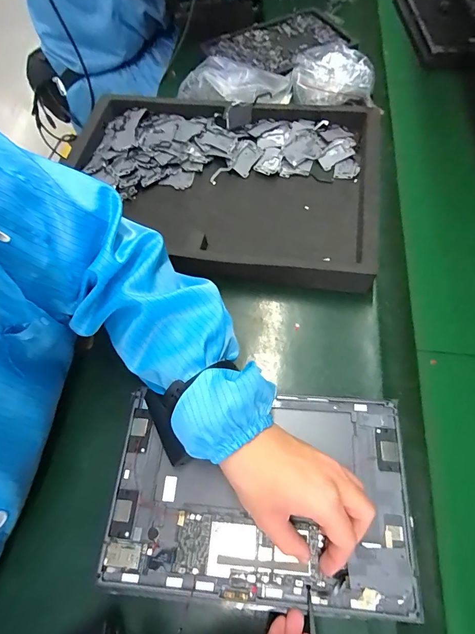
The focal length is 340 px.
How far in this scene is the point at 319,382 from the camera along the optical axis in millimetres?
369

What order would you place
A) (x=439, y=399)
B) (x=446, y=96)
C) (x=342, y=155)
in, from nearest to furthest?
(x=439, y=399)
(x=342, y=155)
(x=446, y=96)

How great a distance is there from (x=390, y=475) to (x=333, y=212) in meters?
0.316

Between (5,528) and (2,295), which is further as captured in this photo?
(5,528)

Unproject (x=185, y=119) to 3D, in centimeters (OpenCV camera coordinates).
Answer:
(-7.8, -29.8, 53.7)

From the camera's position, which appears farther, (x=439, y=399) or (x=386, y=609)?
(x=439, y=399)

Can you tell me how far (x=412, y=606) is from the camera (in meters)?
0.252

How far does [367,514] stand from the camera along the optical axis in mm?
253

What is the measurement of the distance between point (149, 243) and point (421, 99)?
2.034 feet

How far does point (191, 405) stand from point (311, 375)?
0.170 meters

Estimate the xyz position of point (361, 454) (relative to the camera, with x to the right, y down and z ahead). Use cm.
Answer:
(11.3, 12.6, 30.9)

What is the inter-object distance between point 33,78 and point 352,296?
36.50 inches

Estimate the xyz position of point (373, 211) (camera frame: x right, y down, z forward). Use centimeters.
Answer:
(16.6, -12.6, 42.2)

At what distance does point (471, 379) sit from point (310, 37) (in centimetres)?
64.8

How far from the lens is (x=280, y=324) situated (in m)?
0.400

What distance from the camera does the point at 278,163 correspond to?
1.608 feet

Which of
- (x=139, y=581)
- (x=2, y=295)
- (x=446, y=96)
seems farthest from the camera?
(x=446, y=96)

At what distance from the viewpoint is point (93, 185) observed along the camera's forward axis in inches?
11.72

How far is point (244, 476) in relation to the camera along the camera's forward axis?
24.3 centimetres

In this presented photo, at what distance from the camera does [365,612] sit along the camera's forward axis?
25.4 centimetres

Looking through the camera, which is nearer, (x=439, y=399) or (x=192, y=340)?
(x=192, y=340)

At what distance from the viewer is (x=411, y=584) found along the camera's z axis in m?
0.258

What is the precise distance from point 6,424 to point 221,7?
0.780 meters
